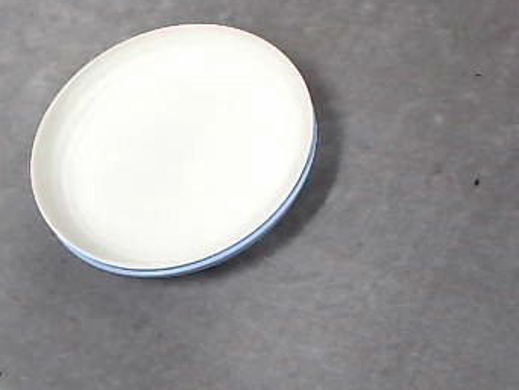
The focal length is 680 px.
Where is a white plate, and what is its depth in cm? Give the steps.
Location: (176, 144)
Endpoints: (35, 197), (311, 104)
Size in pixels = sqrt((311 - 35)^2 + (197 - 104)^2) = 291 px
True size ≈ 20.3 cm
Distance from the camera = focal length * true size / size in pixels = 680 * 20.3 / 291 = 47.4 cm
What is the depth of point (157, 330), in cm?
43.8
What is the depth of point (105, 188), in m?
0.500
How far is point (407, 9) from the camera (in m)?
0.509
